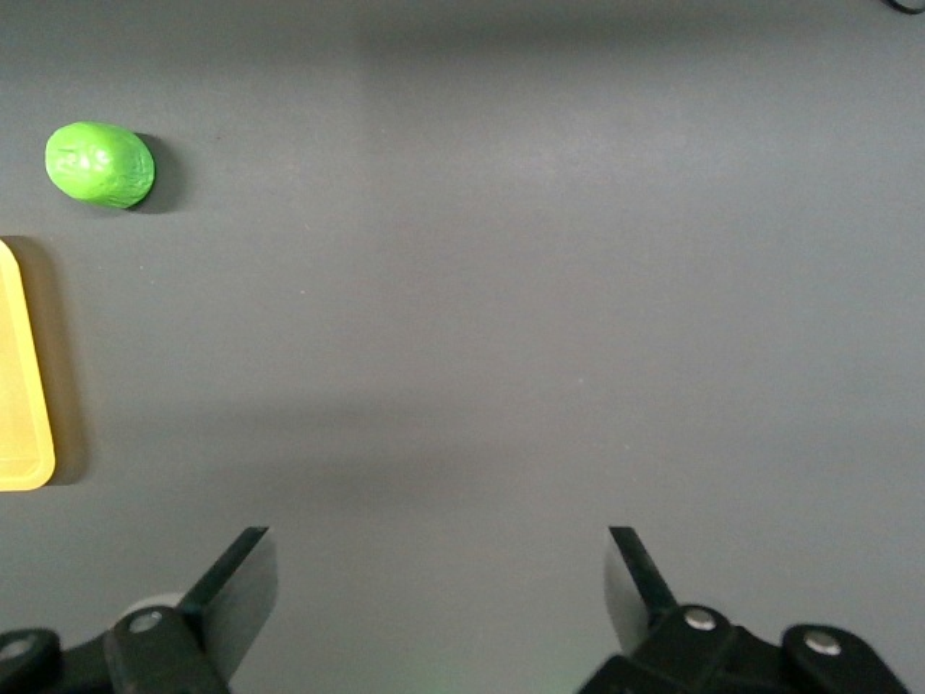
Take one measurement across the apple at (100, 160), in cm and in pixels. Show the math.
Real span ≈ 7.1 cm
Opposite edges: (92, 203), (108, 125)
Apparent span = √((108 - 92)² + (203 - 125)²) = 80 px
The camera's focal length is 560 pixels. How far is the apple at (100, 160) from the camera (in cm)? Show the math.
Distance from the camera = focal length × real span / apparent span = 560 × 7.1 / 80 = 49.7 cm
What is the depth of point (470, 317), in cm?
55.6
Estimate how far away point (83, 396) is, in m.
0.58
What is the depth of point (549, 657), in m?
0.63
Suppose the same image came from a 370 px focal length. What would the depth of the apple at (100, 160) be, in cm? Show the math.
Distance from the camera = focal length × real span / apparent span = 370 × 7.1 / 80 = 32.8 cm
